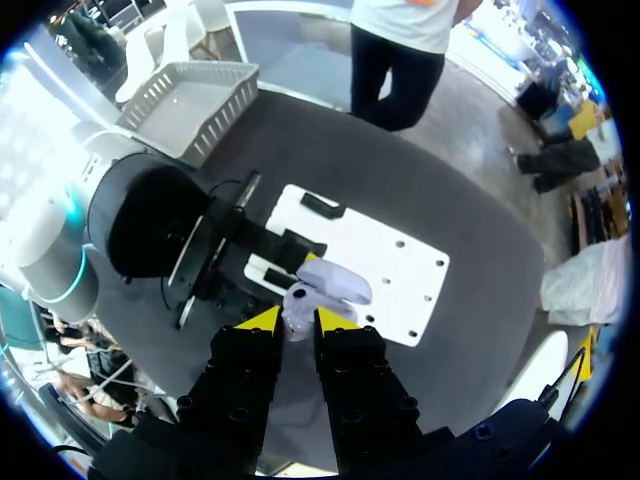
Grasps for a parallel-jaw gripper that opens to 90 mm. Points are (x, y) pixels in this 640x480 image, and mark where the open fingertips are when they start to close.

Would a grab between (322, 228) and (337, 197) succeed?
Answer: Yes

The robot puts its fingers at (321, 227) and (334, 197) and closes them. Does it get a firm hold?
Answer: Yes

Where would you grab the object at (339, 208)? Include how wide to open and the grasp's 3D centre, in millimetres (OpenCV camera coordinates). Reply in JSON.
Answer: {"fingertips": [[316, 221], [327, 198]], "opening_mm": 40, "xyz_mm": [21, -35, 312]}

